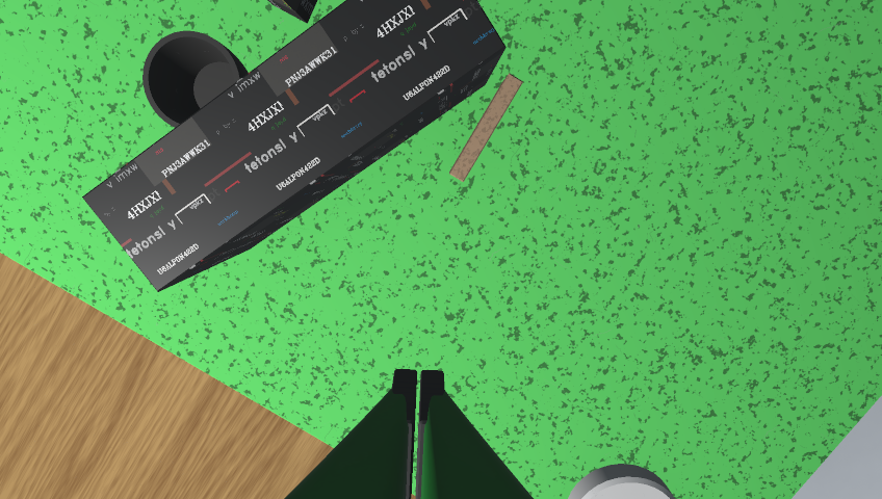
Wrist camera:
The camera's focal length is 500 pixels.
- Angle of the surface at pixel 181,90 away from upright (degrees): 13
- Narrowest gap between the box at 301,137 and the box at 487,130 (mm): 9
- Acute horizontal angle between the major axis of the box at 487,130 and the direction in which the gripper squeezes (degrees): 62
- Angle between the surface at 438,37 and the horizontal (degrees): 0
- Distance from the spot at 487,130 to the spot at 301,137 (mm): 127
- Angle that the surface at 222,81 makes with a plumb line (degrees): 90
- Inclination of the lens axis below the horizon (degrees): 80
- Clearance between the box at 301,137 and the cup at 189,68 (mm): 11
